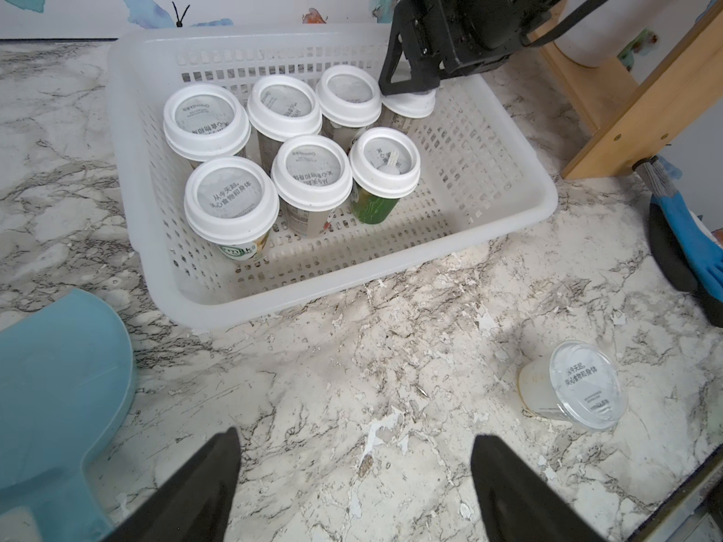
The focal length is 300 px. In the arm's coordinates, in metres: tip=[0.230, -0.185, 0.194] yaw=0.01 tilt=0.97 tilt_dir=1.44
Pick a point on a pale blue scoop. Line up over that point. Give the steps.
Pale blue scoop: at (10, 399)
Going straight down, the gripper lands at: (309, 448)
Error right in the picture ≈ -0.224 m
Error up in the picture ≈ 0.030 m
Picture right, in the arm's axes = (cos(yaw), sin(yaw)) = (cos(0.01), sin(0.01)) = (1.000, 0.010)
Picture up, in the arm's axes = (-sin(yaw), cos(yaw)) = (-0.010, 1.000)
Move = error right × picture right + error up × picture up = -0.224 × (1.000, 0.010) + 0.030 × (-0.010, 1.000) = (-0.224, 0.028) m
New position = tip + move = (0.230, -0.185) + (-0.224, 0.028) = (0.006, -0.157) m
Distance to move = √((-0.224)² + 0.028²) = 0.226 m
Lined up already (within 0.02 m)? 0.226 ≥ 0.02, so no
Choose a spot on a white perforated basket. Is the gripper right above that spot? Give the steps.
White perforated basket: at (335, 257)
Going straight down, the gripper lands at: (309, 448)
Error right in the picture ≈ 0.016 m
Error up in the picture ≈ 0.172 m
Picture right, in the arm's axes = (cos(yaw), sin(yaw)) = (cos(0.01), sin(0.01)) = (1.000, 0.010)
Picture up, in the arm's axes = (-sin(yaw), cos(yaw)) = (-0.010, 1.000)
Move = error right × picture right + error up × picture up = 0.016 × (1.000, 0.010) + 0.172 × (-0.010, 1.000) = (0.014, 0.172) m
New position = tip + move = (0.230, -0.185) + (0.014, 0.172) = (0.244, -0.013) m
Distance to move = √(0.014² + 0.172²) = 0.173 m
Lined up (within 0.02 m)? 0.173 ≥ 0.02, so no
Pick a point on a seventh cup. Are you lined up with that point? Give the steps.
Seventh cup: at (410, 105)
Going straight down, the gripper lands at: (309, 448)
Error right in the picture ≈ 0.077 m
Error up in the picture ≈ 0.297 m
Picture right, in the arm's axes = (cos(yaw), sin(yaw)) = (cos(0.01), sin(0.01)) = (1.000, 0.010)
Picture up, in the arm's axes = (-sin(yaw), cos(yaw)) = (-0.010, 1.000)
Move = error right × picture right + error up × picture up = 0.077 × (1.000, 0.010) + 0.297 × (-0.010, 1.000) = (0.074, 0.298) m
New position = tip + move = (0.230, -0.185) + (0.074, 0.298) = (0.304, 0.113) m
Distance to move = √(0.074² + 0.298²) = 0.307 m
Lined up (within 0.02 m)? 0.307 ≥ 0.02, so no
